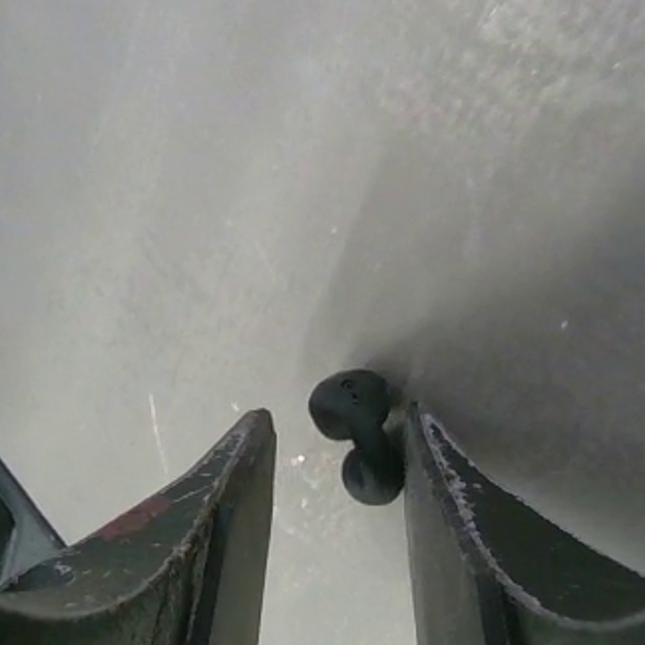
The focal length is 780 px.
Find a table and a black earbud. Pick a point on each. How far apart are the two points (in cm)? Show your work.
Table: at (620, 136), depth ≈ 11.6 cm
Black earbud: at (357, 438), depth ≈ 14.9 cm
Difference in the image plane ≈ 6.4 cm
Depth difference = 14.9 - 11.6 = 3.3 cm
Distance = sqrt(difference in the image plane^2 + depth difference^2) = sqrt(6.4^2 + 3.3^2) = 7.2 cm
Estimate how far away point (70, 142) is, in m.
0.20
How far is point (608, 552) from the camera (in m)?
0.13
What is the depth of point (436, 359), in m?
0.14
